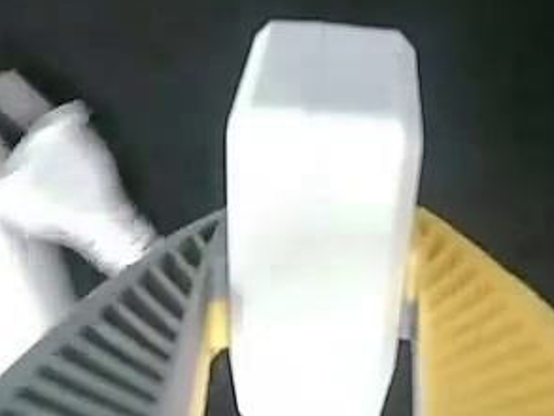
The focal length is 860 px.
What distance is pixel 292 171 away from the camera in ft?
0.343

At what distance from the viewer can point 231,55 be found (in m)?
0.178

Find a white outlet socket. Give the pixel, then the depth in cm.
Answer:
(322, 161), 10.3 cm

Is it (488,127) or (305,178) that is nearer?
(305,178)

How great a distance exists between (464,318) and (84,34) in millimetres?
108

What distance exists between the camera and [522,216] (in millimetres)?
192

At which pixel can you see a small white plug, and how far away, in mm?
(65,180), 180 mm

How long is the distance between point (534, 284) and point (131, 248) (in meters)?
0.092

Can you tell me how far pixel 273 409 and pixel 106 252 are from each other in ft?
0.251

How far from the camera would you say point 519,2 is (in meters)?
0.168

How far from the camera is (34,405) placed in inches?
3.62

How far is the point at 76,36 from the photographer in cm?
17.9

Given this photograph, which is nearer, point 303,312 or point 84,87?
point 303,312

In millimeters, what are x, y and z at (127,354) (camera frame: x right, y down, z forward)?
(-17, 16, 99)

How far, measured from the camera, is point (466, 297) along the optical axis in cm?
11.0

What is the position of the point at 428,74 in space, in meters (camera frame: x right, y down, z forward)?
(0.032, -0.028, 0.177)

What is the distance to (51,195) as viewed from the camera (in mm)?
180

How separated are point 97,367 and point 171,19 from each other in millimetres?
96

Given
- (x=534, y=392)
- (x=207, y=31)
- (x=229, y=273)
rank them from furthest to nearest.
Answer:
(x=207, y=31)
(x=229, y=273)
(x=534, y=392)
